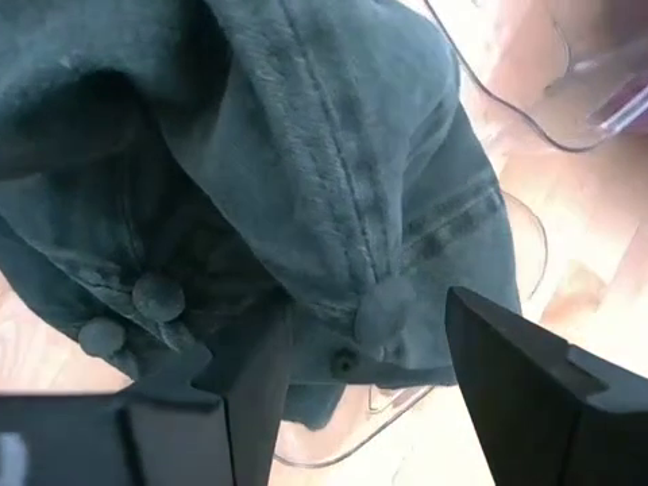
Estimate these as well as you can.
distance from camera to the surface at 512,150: 0.360 meters
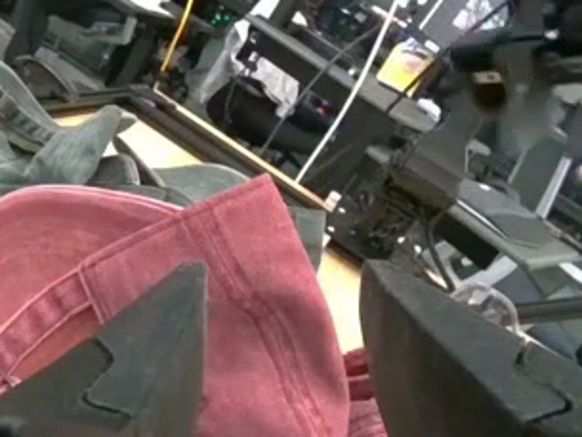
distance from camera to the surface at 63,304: 0.256 meters
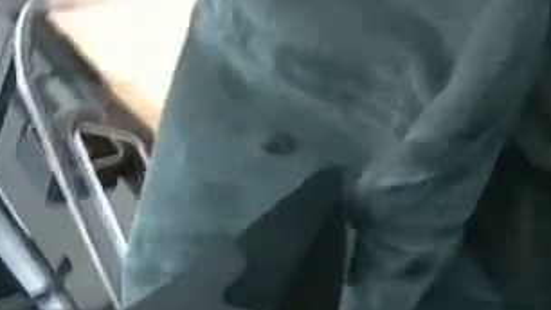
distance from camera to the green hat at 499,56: 0.081 meters
